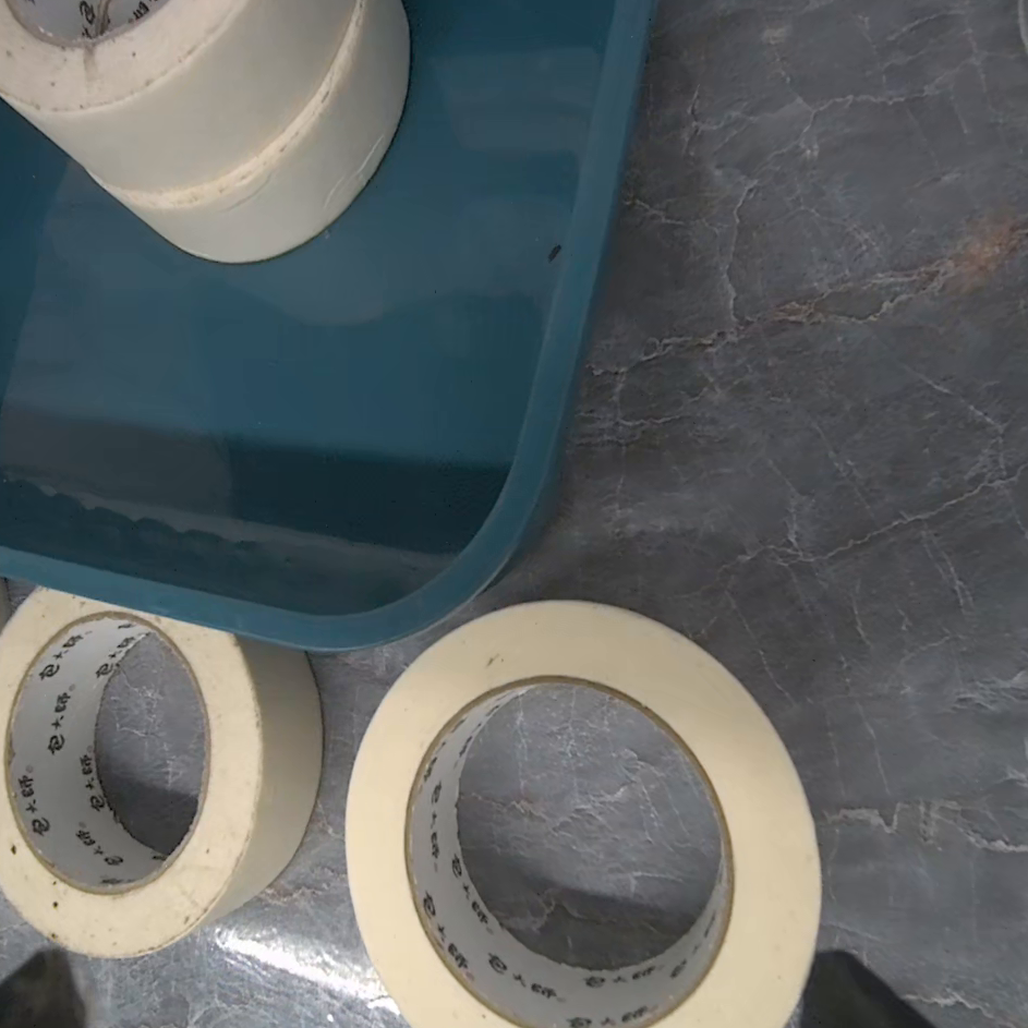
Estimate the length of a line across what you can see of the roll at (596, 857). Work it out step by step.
True size ≈ 11.3 cm
Edges: (372, 957), (793, 770)
Size in the image = sqrt((793 - 372)^2 + (957 - 770)^2) = 461 px
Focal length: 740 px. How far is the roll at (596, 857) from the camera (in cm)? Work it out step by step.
Distance from the camera = focal length * true size / size in the image = 740 * 11.3 / 461 = 18.1 cm
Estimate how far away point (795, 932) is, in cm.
16.0
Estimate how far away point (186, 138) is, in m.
0.207
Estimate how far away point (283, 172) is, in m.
0.226
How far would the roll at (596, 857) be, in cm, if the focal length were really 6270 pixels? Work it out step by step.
Distance from the camera = focal length * true size / size in the image = 6270 * 11.3 / 461 = 153.7 cm
